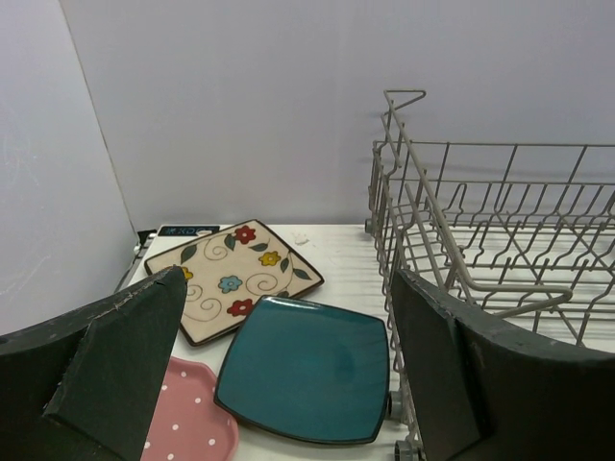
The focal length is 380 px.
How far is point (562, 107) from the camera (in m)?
0.577
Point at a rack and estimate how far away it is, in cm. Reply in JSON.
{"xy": [504, 225], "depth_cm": 65.9}
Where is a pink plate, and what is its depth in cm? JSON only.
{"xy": [190, 429], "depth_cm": 38.7}
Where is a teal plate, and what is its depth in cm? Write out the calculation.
Location: (304, 374)
Edge pixels: (227, 352), (387, 390)
Size in pixels = √((387 - 227)² + (390 - 352)²) = 164 px
Real size ≈ 18.6 cm
Distance = focal length · real size / size in pixels = 380 · 18.6 / 164 = 43.1 cm
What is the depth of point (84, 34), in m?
0.518
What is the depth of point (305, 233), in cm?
68.3
